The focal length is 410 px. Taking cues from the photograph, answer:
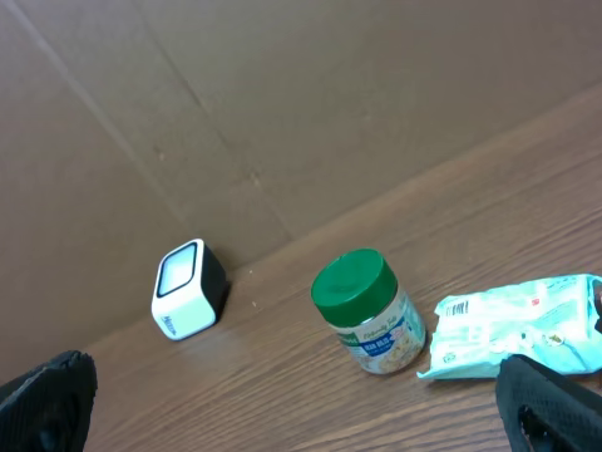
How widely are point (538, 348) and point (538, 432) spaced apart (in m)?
0.194

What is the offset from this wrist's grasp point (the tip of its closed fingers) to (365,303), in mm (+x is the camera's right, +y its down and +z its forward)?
(46, 22, 201)

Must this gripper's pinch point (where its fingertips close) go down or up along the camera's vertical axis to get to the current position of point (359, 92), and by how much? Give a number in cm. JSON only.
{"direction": "up", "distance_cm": 21.8}

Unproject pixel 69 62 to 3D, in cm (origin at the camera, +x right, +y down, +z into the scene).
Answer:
(-32.2, -22.8, 56.4)

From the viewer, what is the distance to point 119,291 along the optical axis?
0.755 metres

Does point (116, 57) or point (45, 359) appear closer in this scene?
point (116, 57)

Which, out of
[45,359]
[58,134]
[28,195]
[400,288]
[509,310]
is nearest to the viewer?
[509,310]

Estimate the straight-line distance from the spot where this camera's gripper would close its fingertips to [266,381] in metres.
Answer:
0.341

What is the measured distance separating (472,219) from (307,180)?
0.855 ft

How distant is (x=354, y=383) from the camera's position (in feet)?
1.127

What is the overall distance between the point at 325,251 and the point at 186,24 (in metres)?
0.355

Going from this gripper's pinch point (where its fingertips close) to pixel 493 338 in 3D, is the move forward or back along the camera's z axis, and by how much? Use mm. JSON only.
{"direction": "forward", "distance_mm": 179}

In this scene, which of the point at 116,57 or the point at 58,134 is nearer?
the point at 116,57

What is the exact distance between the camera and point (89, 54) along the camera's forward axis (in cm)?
55.8

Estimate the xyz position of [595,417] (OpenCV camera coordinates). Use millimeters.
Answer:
(48, 31, 66)

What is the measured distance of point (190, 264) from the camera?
59.9 cm

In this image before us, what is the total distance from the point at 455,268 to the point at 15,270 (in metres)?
0.769

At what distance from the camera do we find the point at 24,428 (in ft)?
0.233

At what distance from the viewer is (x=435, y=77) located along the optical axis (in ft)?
1.778

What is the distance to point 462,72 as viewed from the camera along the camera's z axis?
1.763 ft

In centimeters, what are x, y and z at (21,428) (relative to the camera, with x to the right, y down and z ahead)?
(-4.8, 3.5, 7.0)

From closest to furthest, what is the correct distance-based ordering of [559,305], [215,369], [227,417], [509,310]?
[559,305]
[509,310]
[227,417]
[215,369]

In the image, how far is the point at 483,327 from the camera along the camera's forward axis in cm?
28.7

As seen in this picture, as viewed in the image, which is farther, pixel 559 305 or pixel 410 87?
pixel 410 87

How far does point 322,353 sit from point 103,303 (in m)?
0.545

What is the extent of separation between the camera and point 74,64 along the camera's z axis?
56.6 cm

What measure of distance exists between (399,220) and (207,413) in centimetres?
31.9
